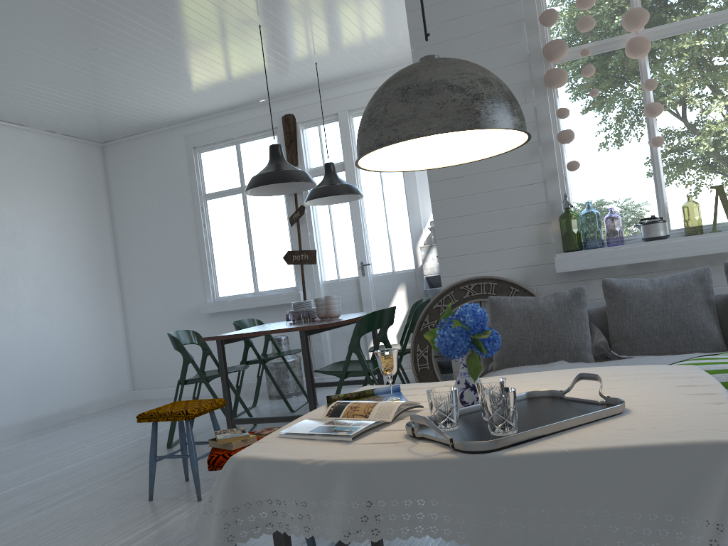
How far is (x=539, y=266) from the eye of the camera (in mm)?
4603

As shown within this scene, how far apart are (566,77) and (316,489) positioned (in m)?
3.66

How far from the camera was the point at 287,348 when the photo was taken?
747 cm

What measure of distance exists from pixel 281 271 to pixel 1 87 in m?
3.63

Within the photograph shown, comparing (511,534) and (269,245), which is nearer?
(511,534)

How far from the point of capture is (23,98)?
683cm

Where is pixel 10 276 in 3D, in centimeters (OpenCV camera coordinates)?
(-412, -10, 734)

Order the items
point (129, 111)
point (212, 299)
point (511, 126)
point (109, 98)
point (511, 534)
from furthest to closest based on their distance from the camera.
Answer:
point (212, 299), point (129, 111), point (109, 98), point (511, 126), point (511, 534)

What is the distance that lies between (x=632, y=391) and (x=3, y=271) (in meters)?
7.25

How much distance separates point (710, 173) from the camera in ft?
13.9

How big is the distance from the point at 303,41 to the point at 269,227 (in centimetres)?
257

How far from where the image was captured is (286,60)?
6711mm

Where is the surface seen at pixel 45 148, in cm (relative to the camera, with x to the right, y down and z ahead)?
(-406, -173, 804)

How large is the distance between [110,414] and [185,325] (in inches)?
58.1

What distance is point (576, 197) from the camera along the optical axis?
15.0ft

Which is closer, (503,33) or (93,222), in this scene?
(503,33)

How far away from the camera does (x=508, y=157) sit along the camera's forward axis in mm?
4651

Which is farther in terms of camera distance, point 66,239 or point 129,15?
point 66,239

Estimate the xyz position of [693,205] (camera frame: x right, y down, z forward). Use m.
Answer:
(6.01, -1.44, 11.51)

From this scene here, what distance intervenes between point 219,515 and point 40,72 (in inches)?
230

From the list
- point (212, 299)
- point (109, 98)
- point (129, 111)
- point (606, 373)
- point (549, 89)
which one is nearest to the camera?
point (606, 373)

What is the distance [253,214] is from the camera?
26.9 feet

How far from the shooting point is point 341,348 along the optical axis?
781 centimetres
